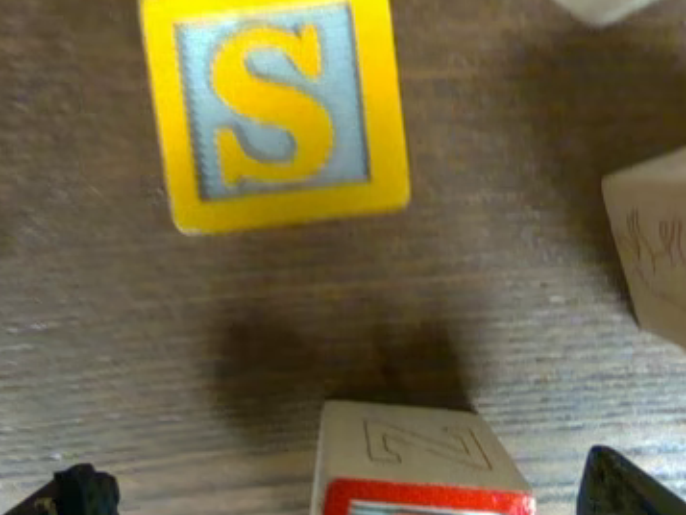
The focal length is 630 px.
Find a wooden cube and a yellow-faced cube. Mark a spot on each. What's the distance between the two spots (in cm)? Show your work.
Wooden cube: pixel (421, 498), depth: about 8.7 cm
Yellow-faced cube: pixel (271, 56), depth: about 7.8 cm
Offset across the image: about 6.2 cm
Depth offset = 8.7 - 7.8 = 0.9 cm
Total distance = sqrt(offset across the image^2 + depth offset^2) = sqrt(6.2^2 + 0.9^2) = 6.3 cm
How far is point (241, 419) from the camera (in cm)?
11.7
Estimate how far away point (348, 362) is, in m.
0.116
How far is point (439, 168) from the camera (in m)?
0.111
